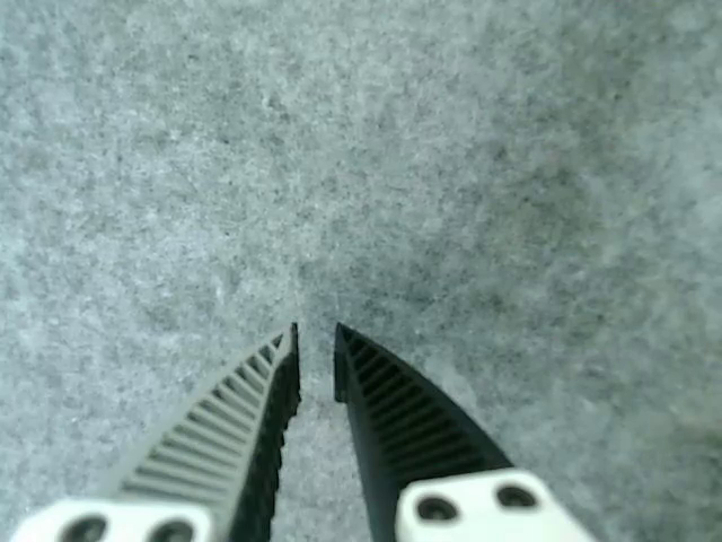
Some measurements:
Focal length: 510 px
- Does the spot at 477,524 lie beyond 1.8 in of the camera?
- yes
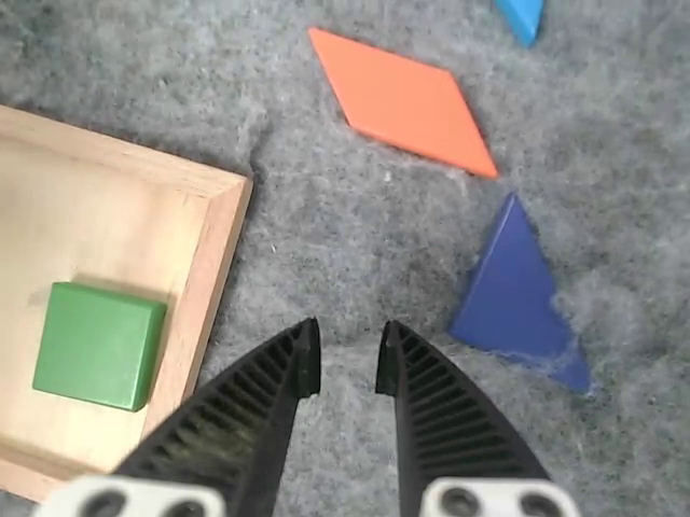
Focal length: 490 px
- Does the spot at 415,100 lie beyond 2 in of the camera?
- yes
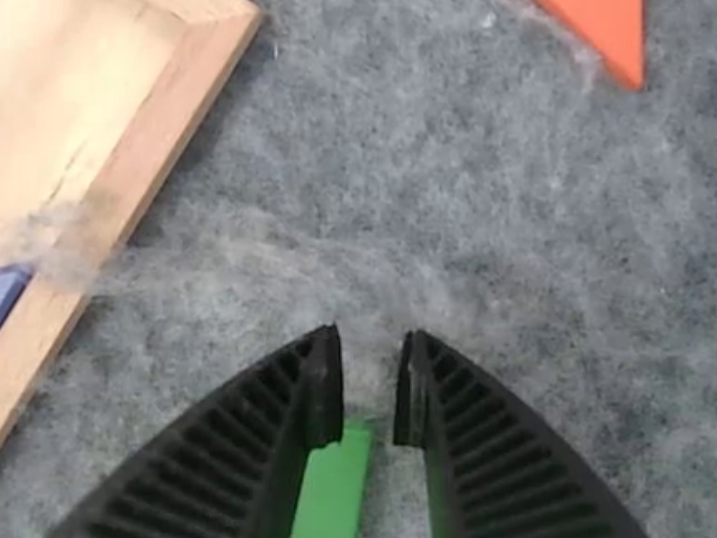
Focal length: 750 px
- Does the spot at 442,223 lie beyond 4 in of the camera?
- yes
